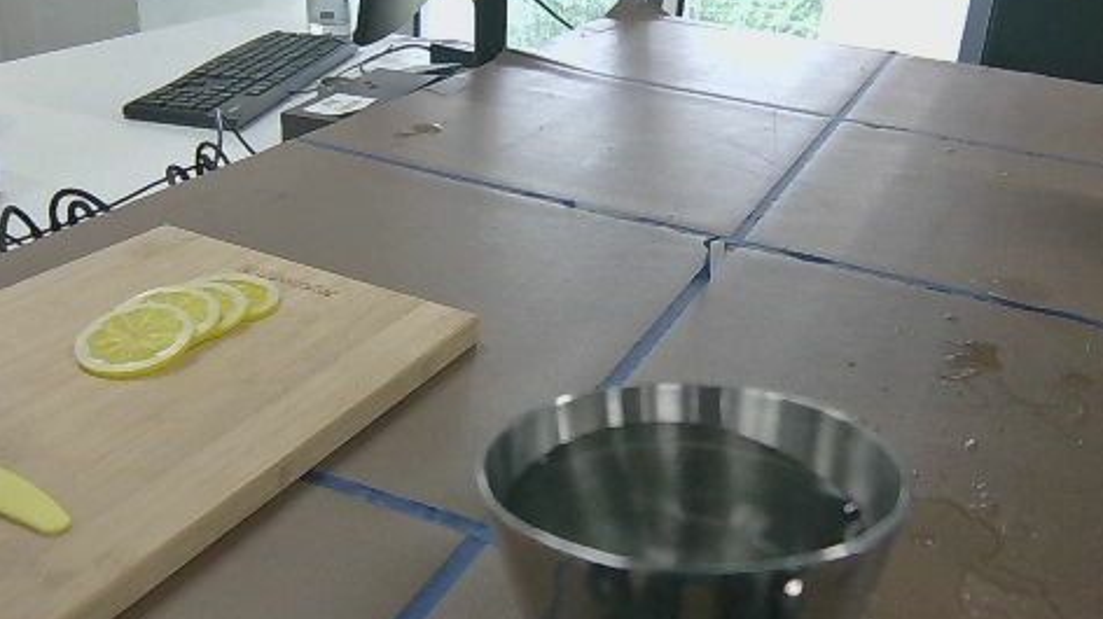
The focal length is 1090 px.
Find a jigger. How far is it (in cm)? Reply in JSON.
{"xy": [697, 531], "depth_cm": 13.8}
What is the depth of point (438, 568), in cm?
45.3
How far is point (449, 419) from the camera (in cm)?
55.9
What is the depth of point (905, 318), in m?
0.713
